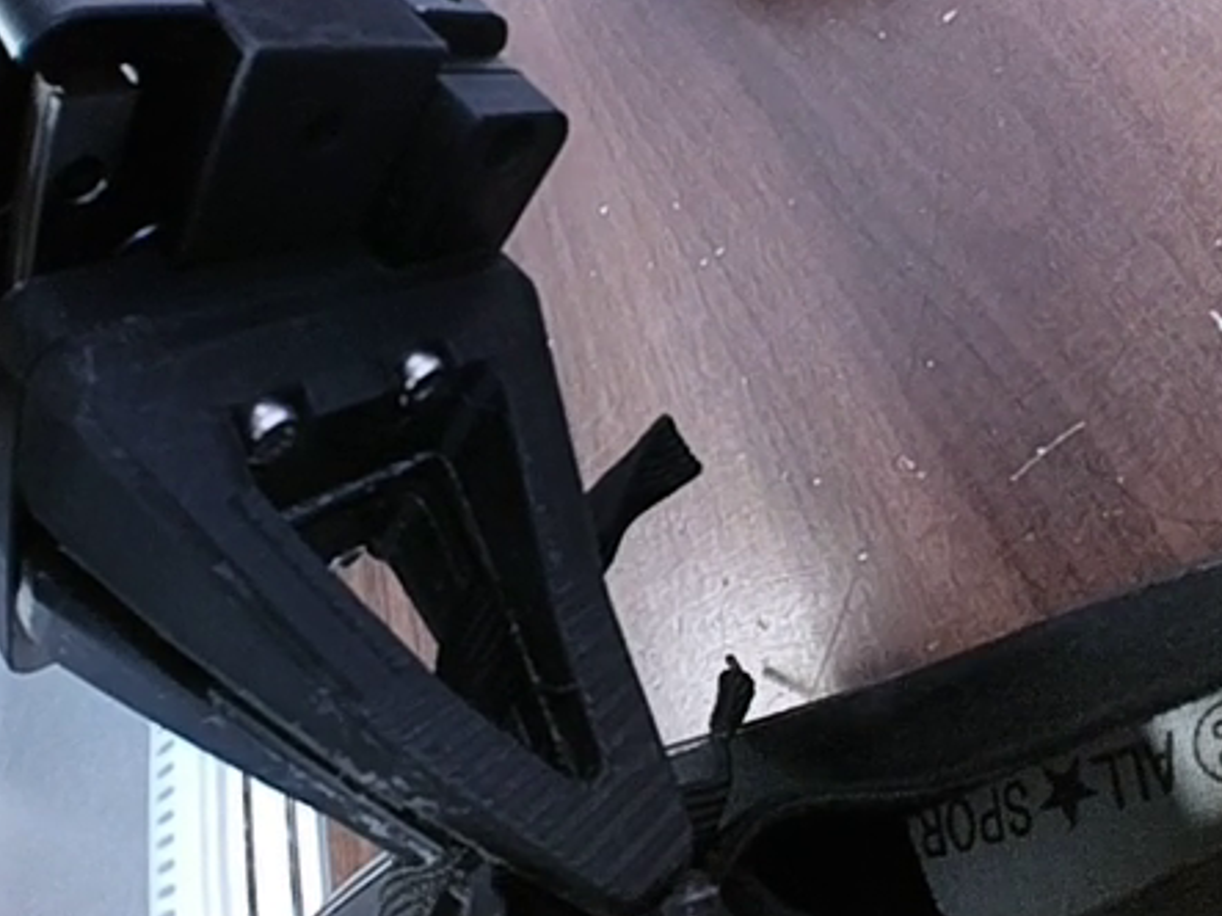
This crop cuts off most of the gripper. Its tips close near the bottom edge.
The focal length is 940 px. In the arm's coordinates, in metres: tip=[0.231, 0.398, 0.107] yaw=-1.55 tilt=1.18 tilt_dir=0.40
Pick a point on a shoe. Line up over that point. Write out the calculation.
Shoe: pixel (997, 859)
Where the gripper would land: (575, 912)
Gap right in the picture: about 0.024 m
Gap up in the picture: about 0.005 m
Picture right, in the arm's axes = (cos(yaw), sin(yaw)) = (cos(-1.55), sin(-1.55)) = (0.021, -1.000)
Picture up, in the arm's axes = (-sin(yaw), cos(yaw)) = (1.000, 0.021)
Move = gap right * picture right + gap up * picture up = 0.024 * (0.021, -1.000) + 0.005 * (1.000, 0.021) = (0.006, -0.024) m
Target = tip + move = (0.231, 0.398) + (0.006, -0.024) = (0.237, 0.374) m
Distance to move = sqrt(0.006^2 + (-0.024)^2) = 0.025 m
Lined up before the move (within 0.02 m)? 0.025 >= 0.02, so no
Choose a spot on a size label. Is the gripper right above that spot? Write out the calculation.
Size label: pixel (1063, 837)
Where the gripper would land: (575, 912)
Gap right in the picture: about 0.035 m
Gap up in the picture: about 0.006 m
Picture right, in the arm's axes = (cos(yaw), sin(yaw)) = (cos(-1.55), sin(-1.55)) = (0.021, -1.000)
Picture up, in the arm's axes = (-sin(yaw), cos(yaw)) = (1.000, 0.021)
Move = gap right * picture right + gap up * picture up = 0.035 * (0.021, -1.000) + 0.006 * (1.000, 0.021) = (0.007, -0.035) m
Target = tip + move = (0.231, 0.398) + (0.007, -0.035) = (0.238, 0.363) m
Distance to move = sqrt(0.007^2 + (-0.035)^2) = 0.036 m
Lined up (within 0.02 m)? 0.036 >= 0.02, so no
